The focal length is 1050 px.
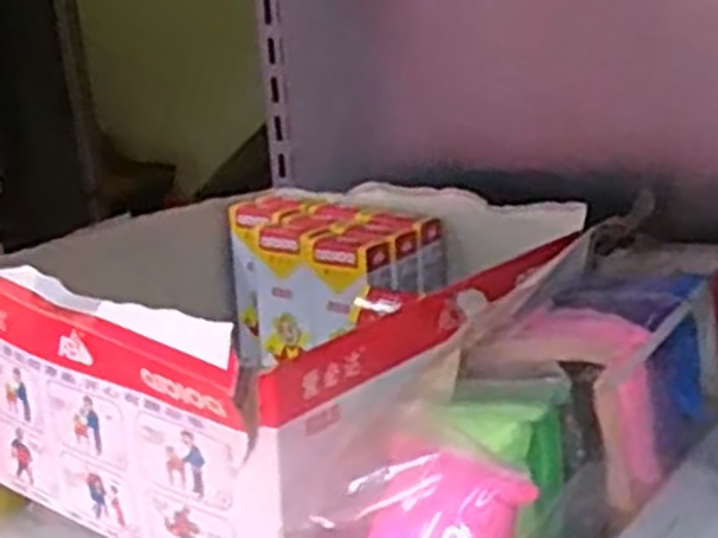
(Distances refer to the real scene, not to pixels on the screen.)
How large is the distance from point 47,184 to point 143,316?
4.695 feet

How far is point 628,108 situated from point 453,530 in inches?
13.04

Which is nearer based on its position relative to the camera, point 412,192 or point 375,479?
point 375,479

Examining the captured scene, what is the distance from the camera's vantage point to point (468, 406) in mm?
355

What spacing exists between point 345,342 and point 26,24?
125.7cm

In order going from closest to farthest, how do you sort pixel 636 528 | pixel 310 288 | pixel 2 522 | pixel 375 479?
pixel 375 479
pixel 636 528
pixel 2 522
pixel 310 288

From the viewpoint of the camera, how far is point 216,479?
36.1 cm

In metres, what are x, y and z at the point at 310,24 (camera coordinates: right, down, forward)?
(-0.029, -0.143, 0.616)

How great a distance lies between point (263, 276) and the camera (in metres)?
0.550

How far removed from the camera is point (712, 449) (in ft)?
1.440

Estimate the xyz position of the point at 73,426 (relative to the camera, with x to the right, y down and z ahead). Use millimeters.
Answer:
(-114, 63, 409)

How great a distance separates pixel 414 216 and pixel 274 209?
0.081m

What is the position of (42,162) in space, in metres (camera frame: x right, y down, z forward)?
(-0.500, -0.169, 1.631)

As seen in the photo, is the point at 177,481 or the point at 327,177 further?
the point at 327,177

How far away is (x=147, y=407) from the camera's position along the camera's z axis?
37.3 centimetres

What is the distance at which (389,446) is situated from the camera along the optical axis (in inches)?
13.88

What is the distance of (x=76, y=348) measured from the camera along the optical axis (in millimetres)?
390

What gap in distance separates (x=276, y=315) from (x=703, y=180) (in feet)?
0.737

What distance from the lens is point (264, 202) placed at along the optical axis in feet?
1.902

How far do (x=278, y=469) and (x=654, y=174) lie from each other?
0.286 m

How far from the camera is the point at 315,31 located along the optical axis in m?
0.617

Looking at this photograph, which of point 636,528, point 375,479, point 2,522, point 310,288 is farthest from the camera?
point 310,288
